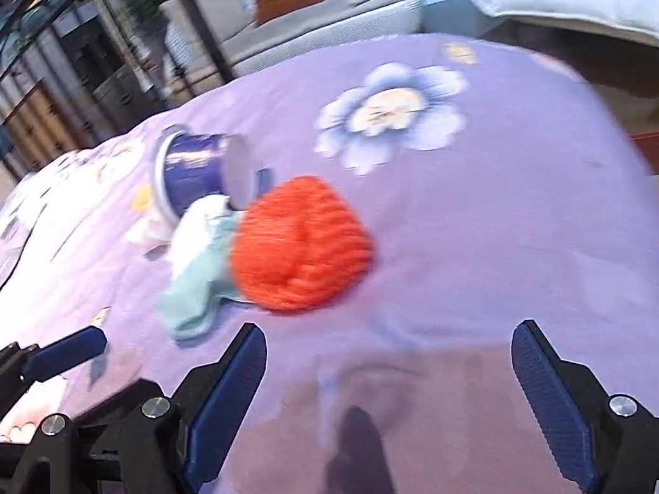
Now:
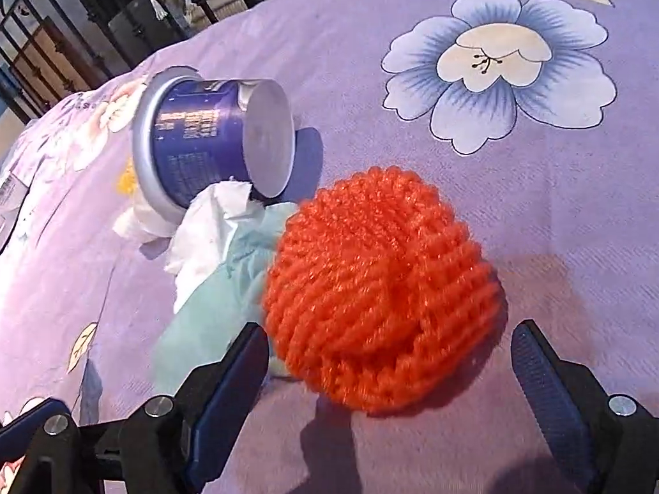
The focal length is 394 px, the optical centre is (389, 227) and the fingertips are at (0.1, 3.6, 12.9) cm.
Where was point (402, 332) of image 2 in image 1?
[305, 264]
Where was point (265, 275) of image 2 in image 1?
[233, 246]
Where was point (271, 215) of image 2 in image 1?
[238, 213]
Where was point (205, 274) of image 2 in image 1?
[195, 253]
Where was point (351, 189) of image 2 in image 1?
[282, 189]
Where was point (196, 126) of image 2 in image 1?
[192, 161]
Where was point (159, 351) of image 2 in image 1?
[159, 307]
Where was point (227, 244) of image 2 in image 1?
[210, 234]
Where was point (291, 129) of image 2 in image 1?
[255, 169]
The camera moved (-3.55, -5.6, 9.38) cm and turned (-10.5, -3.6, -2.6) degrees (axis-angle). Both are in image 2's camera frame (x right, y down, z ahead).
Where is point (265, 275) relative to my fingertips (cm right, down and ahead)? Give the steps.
Match in image 1: (233, 246)
Lens distortion: small
Corrected for the turn = (233, 246) rotated by (10.5, 3.6, 2.6) degrees = (261, 167)
Parallax in y = 167 - 275 = -108 px
Pixels from centre = 167 - 227 = -60 px
Depth = (focal length * move down - pixels from centre * move ahead) / parallax = (394 * (-5.6) - (-60) * 9.38) / (-108) = (-2206.4 - (-562.8)) / (-108) = -1643.6 / (-108) = 15.2 cm
Right of the camera ~ -5.0 cm
Down from the camera ~ 1.9 cm
Offset = (right, down, depth) - fingertips = (-5.0, 1.9, 15.2) - (0.1, 3.6, 12.9) = (-5.1, -1.7, 2.3) cm
If I closed now, would that point be between the fingertips? no
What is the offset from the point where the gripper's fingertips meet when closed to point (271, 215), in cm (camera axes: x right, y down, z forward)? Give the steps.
Match in image 1: (238, 213)
Lens distortion: small
Corrected for the turn = (238, 213) rotated by (10.5, 3.6, 2.6) degrees = (265, 134)
Parallax in y = 134 - 215 = -81 px
Pixels from centre = 134 - 227 = -93 px
Depth = (focal length * move down - pixels from centre * move ahead) / parallax = (394 * (-5.6) - (-93) * 9.38) / (-81) = (-2206.4 - (-872.34)) / (-81) = -1334.06 / (-81) = 16.5 cm
Right of the camera ~ -5.1 cm
Down from the camera ~ -0.5 cm
Offset = (right, down, depth) - fingertips = (-5.1, -0.5, 16.5) - (0.1, 3.6, 12.9) = (-5.2, -4.1, 3.6) cm
If I closed now, would that point be between the fingertips? no
